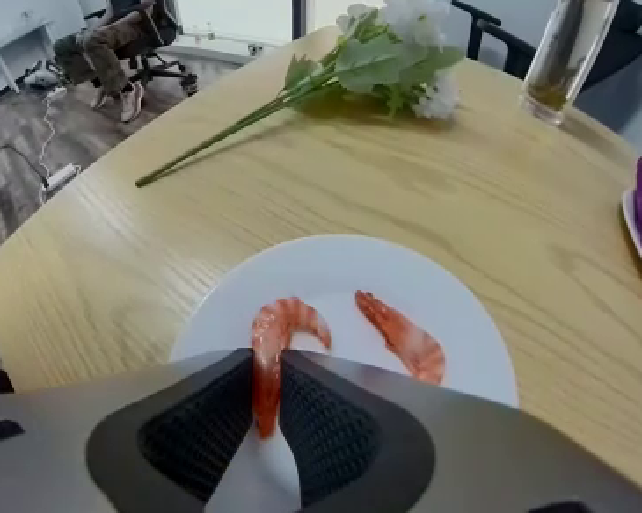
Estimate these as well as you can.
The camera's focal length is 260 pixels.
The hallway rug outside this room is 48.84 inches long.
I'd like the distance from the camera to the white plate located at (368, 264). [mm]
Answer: 138 millimetres.
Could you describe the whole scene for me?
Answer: A gripper with dark textured pads holds a shrimp over a white plate on a light wooden table, and another shrimp lies on the plate. White flowers with green stems and a clear glass container sit farther back on the table. Beyond it, someone is sitting in a wheeled office chair on a grey floor.
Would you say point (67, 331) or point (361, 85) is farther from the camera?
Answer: Point (361, 85).
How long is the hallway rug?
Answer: 48.84 inches
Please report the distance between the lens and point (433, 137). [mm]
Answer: 217 millimetres.
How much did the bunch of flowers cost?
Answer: The photo can't tell me that.
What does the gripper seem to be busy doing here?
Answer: It seems to be picking up a shrimp from a plate or placing one there.
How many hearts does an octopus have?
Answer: An octopus has three hearts.
